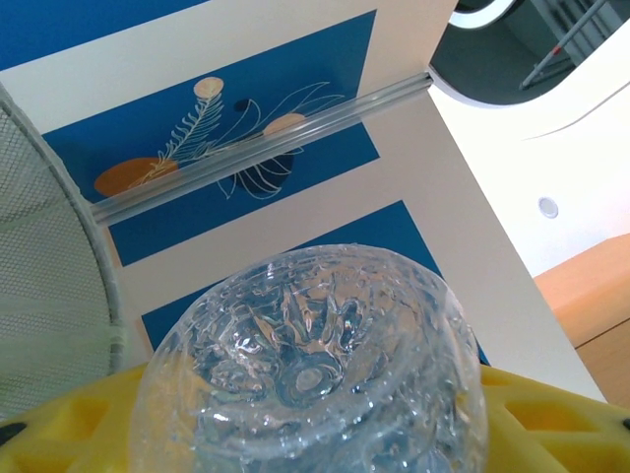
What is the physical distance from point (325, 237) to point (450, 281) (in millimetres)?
288

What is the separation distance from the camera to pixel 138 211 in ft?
2.750

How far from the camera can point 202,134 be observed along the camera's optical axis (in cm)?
74.8

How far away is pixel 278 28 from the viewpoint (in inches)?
22.90

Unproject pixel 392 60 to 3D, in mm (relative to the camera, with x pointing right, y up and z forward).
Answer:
(161, 368, 810)

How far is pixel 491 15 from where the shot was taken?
1973 mm

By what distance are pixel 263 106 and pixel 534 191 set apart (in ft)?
6.746

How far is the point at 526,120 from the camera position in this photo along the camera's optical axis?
7.489ft

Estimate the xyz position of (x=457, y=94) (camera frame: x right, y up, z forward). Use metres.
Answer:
(0.866, 0.866, 2.353)

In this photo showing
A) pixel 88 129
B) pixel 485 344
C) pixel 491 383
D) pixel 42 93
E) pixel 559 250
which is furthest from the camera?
pixel 559 250

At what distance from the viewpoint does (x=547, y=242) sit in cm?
219.3

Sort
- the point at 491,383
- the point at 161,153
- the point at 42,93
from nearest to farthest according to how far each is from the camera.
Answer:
1. the point at 491,383
2. the point at 42,93
3. the point at 161,153

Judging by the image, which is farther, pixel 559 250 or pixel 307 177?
pixel 559 250

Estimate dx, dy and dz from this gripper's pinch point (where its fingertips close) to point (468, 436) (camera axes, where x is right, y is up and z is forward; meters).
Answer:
(0.023, 0.003, -0.033)

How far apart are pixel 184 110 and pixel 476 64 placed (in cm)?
219.1

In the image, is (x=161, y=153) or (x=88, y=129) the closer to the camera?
(x=88, y=129)

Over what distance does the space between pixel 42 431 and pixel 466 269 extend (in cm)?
87.4

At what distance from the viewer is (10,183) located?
0.978 ft

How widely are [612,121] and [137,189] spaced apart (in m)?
2.144

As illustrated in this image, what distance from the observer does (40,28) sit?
423mm

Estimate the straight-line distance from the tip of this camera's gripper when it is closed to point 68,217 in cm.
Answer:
30.9

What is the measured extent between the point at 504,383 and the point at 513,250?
2.916 feet

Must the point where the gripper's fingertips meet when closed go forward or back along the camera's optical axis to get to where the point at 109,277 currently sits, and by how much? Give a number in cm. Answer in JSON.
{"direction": "forward", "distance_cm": 22.4}

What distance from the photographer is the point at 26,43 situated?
0.431 metres

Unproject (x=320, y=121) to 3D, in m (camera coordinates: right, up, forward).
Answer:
(0.011, 0.259, 0.879)

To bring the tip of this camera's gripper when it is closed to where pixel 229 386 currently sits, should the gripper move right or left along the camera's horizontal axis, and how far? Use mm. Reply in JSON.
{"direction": "left", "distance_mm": 18}
